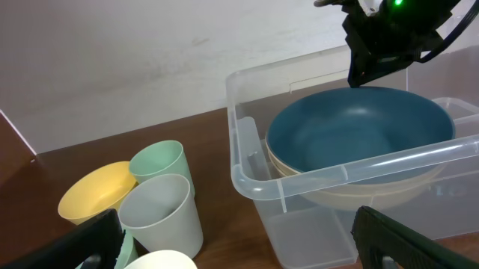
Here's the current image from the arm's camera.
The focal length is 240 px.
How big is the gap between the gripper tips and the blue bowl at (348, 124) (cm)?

Approximately 32.2 centimetres

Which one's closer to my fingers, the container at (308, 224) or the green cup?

The container

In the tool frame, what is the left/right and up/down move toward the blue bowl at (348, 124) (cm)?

Right: 16.4 centimetres; down: 7.5 centimetres

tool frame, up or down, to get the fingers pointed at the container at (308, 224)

Down

